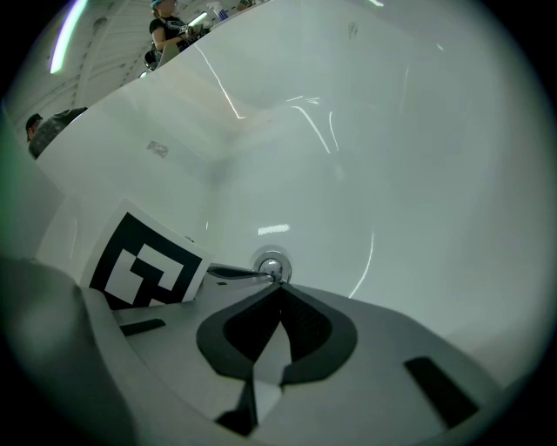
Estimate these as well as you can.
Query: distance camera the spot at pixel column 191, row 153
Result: Close to 33.6 centimeters.
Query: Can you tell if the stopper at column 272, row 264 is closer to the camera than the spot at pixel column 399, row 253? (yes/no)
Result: No.
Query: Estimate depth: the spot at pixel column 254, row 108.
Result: 48.8 centimeters from the camera.
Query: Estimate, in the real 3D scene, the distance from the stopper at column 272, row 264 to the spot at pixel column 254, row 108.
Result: Straight line: 65.7 centimeters.
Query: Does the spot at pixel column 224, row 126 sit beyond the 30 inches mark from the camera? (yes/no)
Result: No.
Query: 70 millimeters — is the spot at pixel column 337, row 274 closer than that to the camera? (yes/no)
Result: No.
